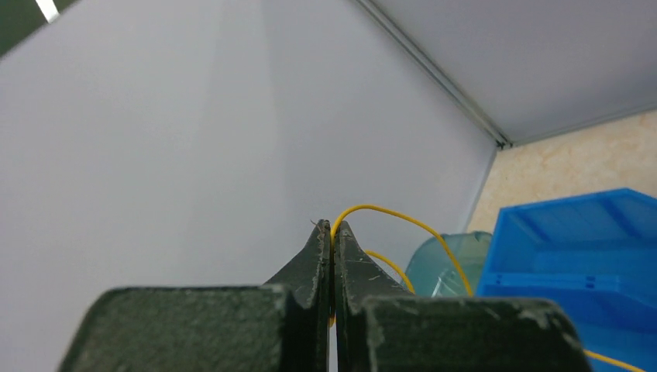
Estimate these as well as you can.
Operator: Is the surface at <331, 83> or is the surface at <238, 231> the farther one from the camera?
Robot: surface at <331, 83>
Operator: Not the pixel distance, the real one: how far is the surface at <238, 231> from the surface at <401, 120>? (in centimeters) Just the number.
Robot: 49.1
Operator: Checking: how far is the surface at <229, 91> from my camera right now? (in centimeters) Just the number.
Robot: 68.4
Operator: Give an estimate of the distance between the surface at <229, 91> and the surface at <229, 182>. (in centimeters) Just the number.
Robot: 18.8
